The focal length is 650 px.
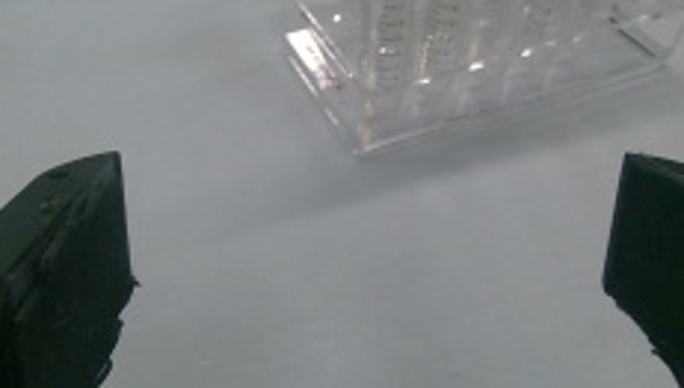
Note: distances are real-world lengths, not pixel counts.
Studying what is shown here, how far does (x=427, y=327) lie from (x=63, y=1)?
24.9cm

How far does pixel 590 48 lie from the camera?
264 mm

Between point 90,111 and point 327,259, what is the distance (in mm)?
124

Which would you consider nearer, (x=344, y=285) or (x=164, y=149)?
(x=344, y=285)

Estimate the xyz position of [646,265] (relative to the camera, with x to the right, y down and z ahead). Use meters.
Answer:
(0.042, 0.010, 0.093)

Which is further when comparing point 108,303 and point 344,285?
point 344,285

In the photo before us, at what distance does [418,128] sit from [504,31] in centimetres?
4.8

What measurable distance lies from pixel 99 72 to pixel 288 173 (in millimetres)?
107

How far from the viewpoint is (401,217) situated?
22.8cm

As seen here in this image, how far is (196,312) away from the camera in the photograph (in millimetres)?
198

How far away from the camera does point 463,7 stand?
223mm

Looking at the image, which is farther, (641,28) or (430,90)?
(641,28)

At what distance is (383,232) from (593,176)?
0.280 ft

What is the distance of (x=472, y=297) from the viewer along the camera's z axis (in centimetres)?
20.7

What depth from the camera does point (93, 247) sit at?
0.080 meters

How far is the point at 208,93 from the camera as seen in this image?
27.1cm

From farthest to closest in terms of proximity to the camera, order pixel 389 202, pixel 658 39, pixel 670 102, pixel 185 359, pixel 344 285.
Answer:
pixel 658 39
pixel 670 102
pixel 389 202
pixel 344 285
pixel 185 359

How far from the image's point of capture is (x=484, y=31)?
0.235 m

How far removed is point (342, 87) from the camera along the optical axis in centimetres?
24.9

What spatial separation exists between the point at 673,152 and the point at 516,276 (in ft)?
0.309

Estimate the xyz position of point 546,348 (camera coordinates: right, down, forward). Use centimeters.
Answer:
(6.0, 4.6, 19.6)

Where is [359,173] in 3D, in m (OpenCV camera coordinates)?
(0.006, -0.008, 0.243)

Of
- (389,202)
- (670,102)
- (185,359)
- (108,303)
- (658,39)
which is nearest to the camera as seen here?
(108,303)
